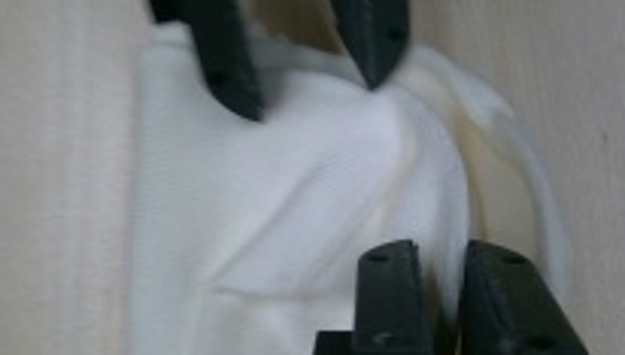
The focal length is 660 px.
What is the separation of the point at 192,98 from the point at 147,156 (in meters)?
0.015

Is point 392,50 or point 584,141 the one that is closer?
point 392,50

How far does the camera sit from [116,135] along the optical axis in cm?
14.9

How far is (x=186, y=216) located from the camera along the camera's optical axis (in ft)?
0.386

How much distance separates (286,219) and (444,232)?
25mm

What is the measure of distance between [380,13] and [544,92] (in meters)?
0.049

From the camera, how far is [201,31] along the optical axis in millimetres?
112

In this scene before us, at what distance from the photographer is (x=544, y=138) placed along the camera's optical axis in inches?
5.60

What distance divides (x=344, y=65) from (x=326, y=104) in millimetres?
15

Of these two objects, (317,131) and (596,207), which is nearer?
(317,131)

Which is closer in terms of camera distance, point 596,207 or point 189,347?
point 189,347

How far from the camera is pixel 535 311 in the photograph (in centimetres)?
7.6

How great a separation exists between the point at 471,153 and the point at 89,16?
3.75 inches

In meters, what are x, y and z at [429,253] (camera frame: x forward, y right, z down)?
(0.097, 0.018, 0.011)

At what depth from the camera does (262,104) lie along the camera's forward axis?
0.120 m

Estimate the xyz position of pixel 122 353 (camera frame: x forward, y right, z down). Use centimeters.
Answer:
(13.7, -3.9, 3.7)

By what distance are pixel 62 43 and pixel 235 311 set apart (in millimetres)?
83

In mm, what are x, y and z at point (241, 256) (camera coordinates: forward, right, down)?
(107, -11, 13)

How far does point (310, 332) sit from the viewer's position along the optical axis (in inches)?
3.83

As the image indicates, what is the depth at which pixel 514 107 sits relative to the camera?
0.144 meters

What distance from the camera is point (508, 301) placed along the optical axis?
0.257ft
